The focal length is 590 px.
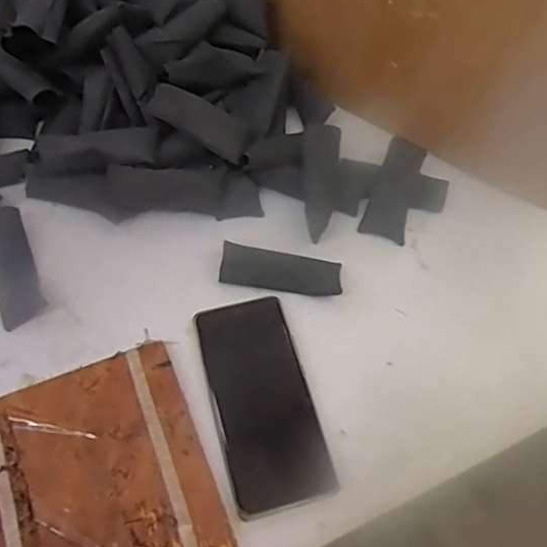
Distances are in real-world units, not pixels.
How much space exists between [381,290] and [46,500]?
0.313m

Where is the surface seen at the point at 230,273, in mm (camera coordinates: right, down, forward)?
(-37, 0, 511)

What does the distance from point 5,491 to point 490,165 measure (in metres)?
0.488

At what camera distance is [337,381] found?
47.9cm

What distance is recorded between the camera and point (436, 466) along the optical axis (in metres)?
0.458

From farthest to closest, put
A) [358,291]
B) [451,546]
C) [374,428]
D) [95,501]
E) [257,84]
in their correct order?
[451,546] → [257,84] → [358,291] → [374,428] → [95,501]

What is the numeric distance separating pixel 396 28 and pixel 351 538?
912 mm

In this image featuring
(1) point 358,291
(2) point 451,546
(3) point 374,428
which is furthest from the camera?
(2) point 451,546

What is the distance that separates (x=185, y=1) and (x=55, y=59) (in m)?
0.140

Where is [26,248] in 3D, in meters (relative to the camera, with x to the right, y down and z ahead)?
(-0.220, -0.023, 0.521)

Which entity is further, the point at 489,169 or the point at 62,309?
the point at 489,169

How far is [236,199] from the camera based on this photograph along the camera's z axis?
0.556m

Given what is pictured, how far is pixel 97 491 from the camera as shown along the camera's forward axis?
0.413m

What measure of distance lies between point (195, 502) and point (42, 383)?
0.488ft

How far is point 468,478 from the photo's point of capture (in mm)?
1180

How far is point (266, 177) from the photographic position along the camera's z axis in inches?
21.99

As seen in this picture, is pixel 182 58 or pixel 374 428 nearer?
pixel 374 428

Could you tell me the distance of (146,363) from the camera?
0.466 m

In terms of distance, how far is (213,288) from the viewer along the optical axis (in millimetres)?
512

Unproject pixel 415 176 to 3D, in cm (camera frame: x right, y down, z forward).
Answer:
(13.5, -9.3, 56.1)

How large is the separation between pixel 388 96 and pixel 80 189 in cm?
31.0

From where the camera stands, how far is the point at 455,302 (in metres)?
0.533
